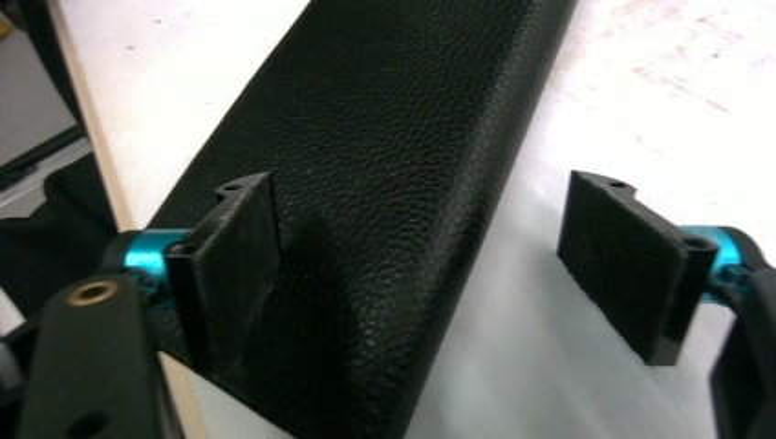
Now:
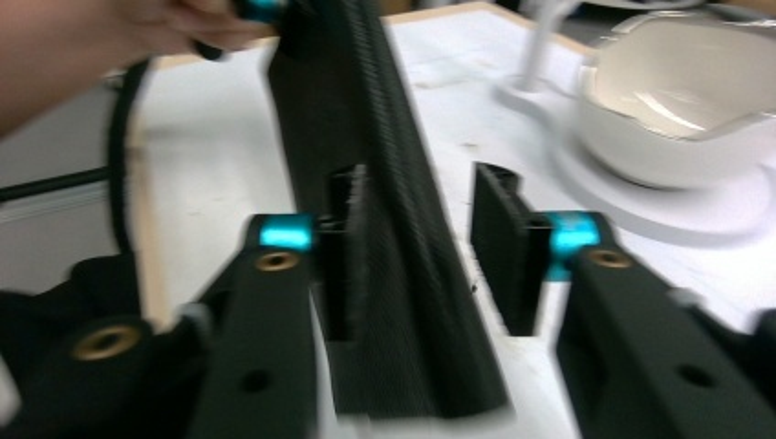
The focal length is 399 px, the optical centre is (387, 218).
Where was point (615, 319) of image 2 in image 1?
on the gripper
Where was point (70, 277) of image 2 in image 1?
[47, 189]
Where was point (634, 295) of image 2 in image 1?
on the gripper
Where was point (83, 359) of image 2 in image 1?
on the gripper
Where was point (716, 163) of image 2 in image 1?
out of view
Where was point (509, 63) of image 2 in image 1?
out of view
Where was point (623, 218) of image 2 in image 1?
out of view
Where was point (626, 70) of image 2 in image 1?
out of view
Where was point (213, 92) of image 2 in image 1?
out of view
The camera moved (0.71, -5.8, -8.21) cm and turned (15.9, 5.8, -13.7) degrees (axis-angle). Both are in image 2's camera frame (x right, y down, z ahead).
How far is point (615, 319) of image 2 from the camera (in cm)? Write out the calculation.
Match in image 1: it moves with the camera, so can't triangulate
Estimated depth ≈ 6.1 cm
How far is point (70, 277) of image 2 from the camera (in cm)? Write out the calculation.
Match in image 1: (47, 189)
Lens distortion: small
With the camera's turn undone = (47, 189) rotated by (-15.9, -5.8, 13.7) degrees = (-20, 209)
Shift in x = -20 - 70 = -90 px
Pixels from centre = -20 - 387 = -407 px
Depth = (focal length × move right - pixels from centre × move ahead) / shift = (399 × 0.71 - (-407) × (-8.21)) / (-90) = (283.29 - 3341.47) / (-90) = -3058.18 / (-90) = 34.0 cm
